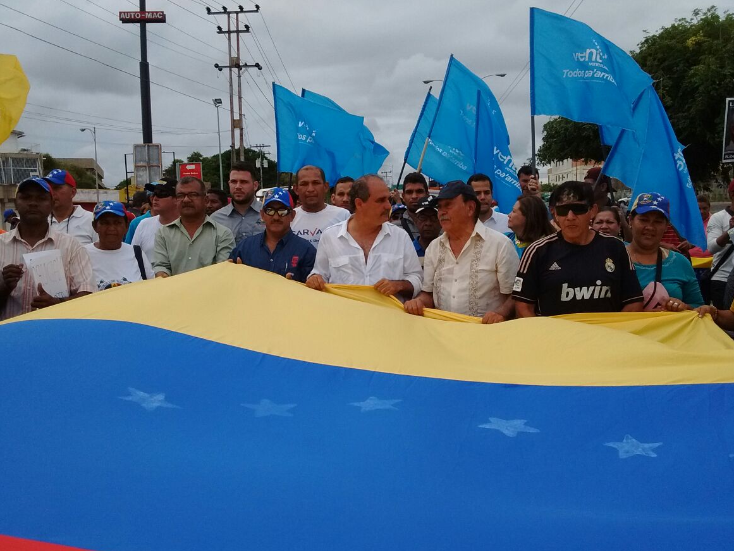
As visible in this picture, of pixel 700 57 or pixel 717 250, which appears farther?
pixel 700 57

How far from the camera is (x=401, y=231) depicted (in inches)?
186

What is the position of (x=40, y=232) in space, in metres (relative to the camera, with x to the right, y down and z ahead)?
(-2.10, -0.28, 4.38)

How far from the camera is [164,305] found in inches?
143

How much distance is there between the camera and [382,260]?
15.2ft

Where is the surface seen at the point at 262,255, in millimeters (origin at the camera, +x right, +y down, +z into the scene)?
(-767, -144, 5013)

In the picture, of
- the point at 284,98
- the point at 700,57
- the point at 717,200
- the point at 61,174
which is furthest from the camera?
the point at 717,200

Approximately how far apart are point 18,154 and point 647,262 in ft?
268

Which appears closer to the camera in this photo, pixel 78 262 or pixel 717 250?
pixel 78 262

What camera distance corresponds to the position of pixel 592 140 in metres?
31.0

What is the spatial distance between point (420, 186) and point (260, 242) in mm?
1986

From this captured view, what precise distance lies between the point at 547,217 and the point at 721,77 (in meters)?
24.0

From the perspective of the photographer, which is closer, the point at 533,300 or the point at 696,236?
the point at 533,300

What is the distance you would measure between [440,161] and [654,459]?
6.39 metres

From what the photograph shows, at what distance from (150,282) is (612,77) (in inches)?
197

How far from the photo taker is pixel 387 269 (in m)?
4.64

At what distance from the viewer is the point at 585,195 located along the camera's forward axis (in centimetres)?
428

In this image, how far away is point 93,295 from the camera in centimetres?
381

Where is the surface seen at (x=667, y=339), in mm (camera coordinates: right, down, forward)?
(1698, 361, 3870)

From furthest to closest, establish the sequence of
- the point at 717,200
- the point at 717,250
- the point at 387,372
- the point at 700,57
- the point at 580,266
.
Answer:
the point at 717,200, the point at 700,57, the point at 717,250, the point at 580,266, the point at 387,372

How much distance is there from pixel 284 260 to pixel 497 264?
157cm

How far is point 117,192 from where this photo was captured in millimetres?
67486

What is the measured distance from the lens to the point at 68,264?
4.46 meters
